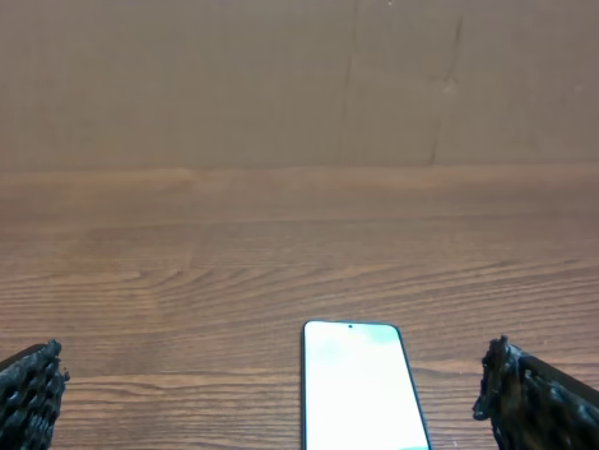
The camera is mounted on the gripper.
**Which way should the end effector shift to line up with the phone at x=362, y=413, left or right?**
right

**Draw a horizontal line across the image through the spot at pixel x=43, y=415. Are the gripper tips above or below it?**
above

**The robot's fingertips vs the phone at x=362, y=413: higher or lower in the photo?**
higher

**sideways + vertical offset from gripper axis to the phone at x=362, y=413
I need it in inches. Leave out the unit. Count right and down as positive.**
2.6, 6.1

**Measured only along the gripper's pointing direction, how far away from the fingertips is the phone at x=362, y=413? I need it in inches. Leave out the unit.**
4.4

